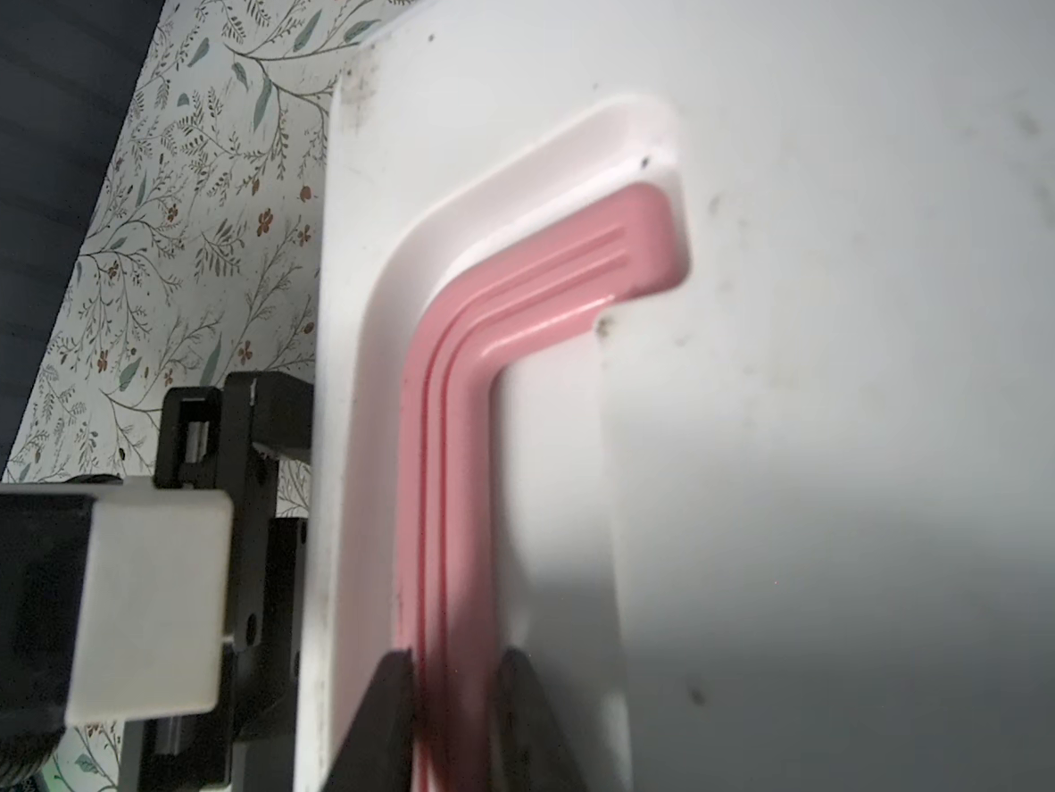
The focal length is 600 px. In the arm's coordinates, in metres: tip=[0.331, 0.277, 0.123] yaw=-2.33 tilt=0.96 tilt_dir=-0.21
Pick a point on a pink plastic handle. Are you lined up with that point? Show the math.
Pink plastic handle: pixel (530, 298)
Where the gripper would land, going straight down: (448, 686)
Error right in the image ≈ 0.018 m
Error up in the image ≈ 0.056 m
Image right, in the arm's axes = (cos(yaw), sin(yaw)) = (cos(-2.33), sin(-2.33)) = (-0.688, -0.725)
Image up, in the arm's axes = (-sin(yaw), cos(yaw)) = (0.725, -0.688)
Move = error right * image right + error up * image up = 0.018 * (-0.688, -0.725) + 0.056 * (0.725, -0.688) = (0.028, -0.052) m
Target = tip + move = (0.331, 0.277) + (0.028, -0.052) = (0.359, 0.225) m
Distance to move = sqrt(0.028^2 + (-0.052)^2) = 0.059 m
Lined up (within 0.02 m)? 0.059 >= 0.02, so no
